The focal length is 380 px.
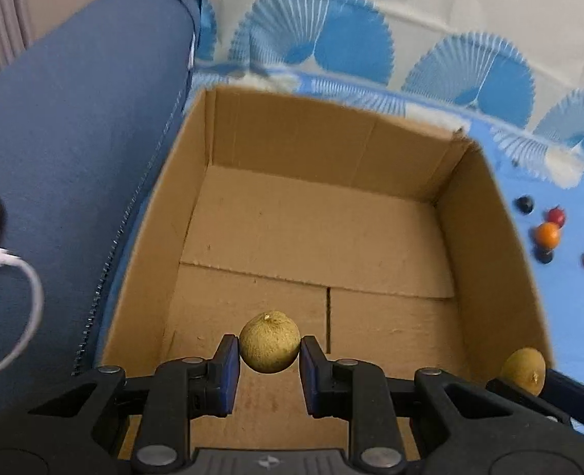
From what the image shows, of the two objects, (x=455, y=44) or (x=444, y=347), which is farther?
(x=455, y=44)

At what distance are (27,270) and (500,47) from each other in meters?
0.699

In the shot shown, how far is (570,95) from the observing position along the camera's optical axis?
558 mm

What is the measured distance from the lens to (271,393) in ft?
0.875

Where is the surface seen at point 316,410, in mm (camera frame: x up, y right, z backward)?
(-48, 7, -99)

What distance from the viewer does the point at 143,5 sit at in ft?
1.373

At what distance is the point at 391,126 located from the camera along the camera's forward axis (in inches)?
13.79

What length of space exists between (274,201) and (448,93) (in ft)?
1.348

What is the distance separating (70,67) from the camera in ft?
0.962

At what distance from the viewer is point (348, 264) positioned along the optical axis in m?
0.353

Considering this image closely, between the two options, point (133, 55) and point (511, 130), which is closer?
point (133, 55)

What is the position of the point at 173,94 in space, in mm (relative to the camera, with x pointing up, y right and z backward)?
(178, -145, -435)

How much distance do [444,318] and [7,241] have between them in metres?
0.352

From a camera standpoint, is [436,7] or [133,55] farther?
[436,7]

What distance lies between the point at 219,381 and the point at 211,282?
0.223 m

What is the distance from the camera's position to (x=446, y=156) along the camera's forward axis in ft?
1.204

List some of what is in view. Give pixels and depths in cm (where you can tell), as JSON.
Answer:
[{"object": "cardboard box", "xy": [482, 216], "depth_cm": 32.7}, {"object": "white cable", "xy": [39, 299]}]

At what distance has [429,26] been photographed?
511mm
